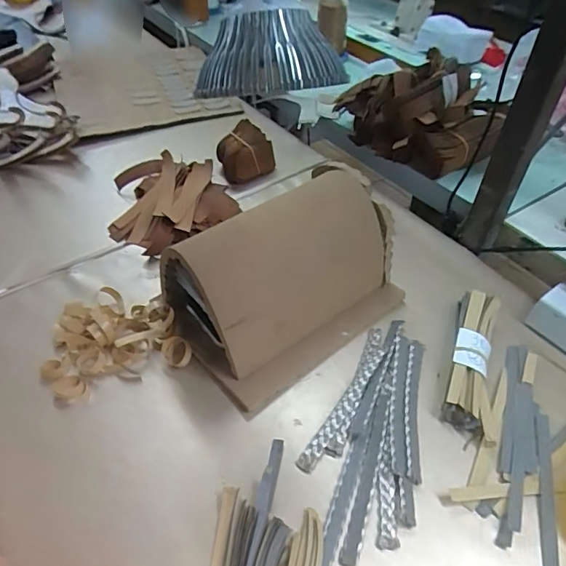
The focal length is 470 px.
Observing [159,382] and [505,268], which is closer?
[159,382]

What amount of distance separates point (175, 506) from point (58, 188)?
459 mm

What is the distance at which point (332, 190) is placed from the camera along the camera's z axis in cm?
43.6

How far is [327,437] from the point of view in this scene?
382mm

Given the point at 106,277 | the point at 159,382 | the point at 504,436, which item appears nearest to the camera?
the point at 504,436

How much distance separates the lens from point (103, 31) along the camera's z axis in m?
1.024

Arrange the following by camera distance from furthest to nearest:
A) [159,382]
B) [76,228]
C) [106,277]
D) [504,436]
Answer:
[76,228], [106,277], [159,382], [504,436]

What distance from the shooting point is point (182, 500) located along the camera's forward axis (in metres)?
0.353

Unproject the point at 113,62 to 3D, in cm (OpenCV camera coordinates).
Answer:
(-34.0, -44.4, 94.9)

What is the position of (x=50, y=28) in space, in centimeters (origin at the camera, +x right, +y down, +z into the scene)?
(-46.9, -51.5, 95.3)

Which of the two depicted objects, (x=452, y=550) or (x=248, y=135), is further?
(x=248, y=135)

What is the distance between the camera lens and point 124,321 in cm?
46.0

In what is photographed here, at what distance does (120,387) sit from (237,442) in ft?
0.393

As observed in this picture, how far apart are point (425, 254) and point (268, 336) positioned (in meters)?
0.245

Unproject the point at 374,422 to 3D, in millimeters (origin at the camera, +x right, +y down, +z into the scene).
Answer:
(75, 115, 389)

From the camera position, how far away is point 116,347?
16.91 inches

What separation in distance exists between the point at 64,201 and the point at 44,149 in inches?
3.78

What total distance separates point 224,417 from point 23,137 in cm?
50.4

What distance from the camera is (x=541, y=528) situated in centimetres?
34.2

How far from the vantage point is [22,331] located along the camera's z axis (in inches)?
18.16

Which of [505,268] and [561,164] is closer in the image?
[505,268]

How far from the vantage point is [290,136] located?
70.6 centimetres

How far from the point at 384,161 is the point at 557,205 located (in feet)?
0.682
